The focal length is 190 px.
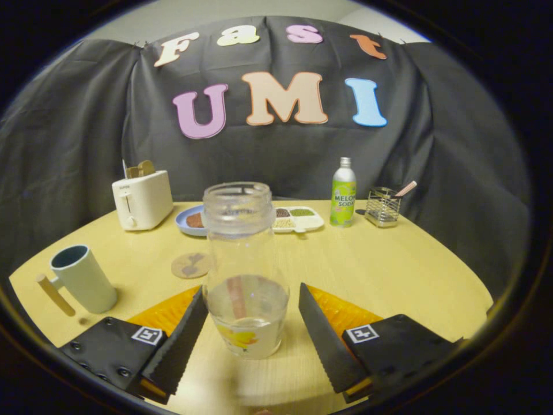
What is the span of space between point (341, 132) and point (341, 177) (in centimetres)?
40.5

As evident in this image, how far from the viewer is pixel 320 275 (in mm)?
290

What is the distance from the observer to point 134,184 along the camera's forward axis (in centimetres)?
39.6

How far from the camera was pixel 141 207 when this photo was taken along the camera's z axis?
42.3 centimetres

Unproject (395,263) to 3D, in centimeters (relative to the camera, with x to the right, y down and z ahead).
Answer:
(23.8, 12.1, 30.3)

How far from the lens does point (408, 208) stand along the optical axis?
2.510 ft

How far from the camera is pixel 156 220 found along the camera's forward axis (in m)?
0.474

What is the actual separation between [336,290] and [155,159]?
995 mm

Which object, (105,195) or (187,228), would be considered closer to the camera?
(187,228)

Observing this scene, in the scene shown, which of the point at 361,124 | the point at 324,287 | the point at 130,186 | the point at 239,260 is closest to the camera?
the point at 239,260

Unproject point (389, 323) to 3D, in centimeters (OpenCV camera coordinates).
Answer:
(6.2, 6.8, 6.7)

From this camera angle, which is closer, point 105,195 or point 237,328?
point 237,328

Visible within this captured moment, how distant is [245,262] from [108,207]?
1.088 metres

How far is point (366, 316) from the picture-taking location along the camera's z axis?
0.087 m

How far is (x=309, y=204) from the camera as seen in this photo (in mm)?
639

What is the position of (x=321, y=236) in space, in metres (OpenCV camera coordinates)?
(0.105, 0.074, 0.421)

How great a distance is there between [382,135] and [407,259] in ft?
2.045

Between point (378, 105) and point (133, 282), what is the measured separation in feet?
3.447

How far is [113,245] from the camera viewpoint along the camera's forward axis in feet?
1.127

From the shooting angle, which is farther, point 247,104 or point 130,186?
point 247,104

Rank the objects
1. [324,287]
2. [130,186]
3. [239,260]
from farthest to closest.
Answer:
[130,186], [324,287], [239,260]

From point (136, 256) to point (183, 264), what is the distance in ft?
0.427

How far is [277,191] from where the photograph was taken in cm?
82.4
